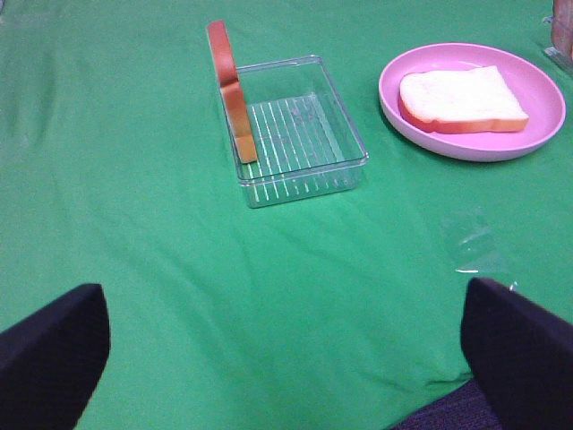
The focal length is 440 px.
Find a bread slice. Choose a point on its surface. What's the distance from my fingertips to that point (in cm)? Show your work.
Where the fingertips would meet: pixel (284, 311), depth ≈ 12.1 cm
Bread slice: pixel (472, 100), depth ≈ 52.0 cm
Ahead = object depth - fingertip depth = 52.0 - 12.1 = 39.9 cm
Right of the fingertips ≈ 21.9 cm
Down from the fingertips ≈ -14.2 cm
Total distance = √(ahead² + right² + down²) = √(39.9² + 21.9² + (-14.2)²) = 47.7 cm
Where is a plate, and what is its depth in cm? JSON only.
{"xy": [540, 98], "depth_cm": 54.1}
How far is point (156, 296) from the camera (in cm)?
39.9
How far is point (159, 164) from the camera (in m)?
0.51
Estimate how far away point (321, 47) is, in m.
0.66
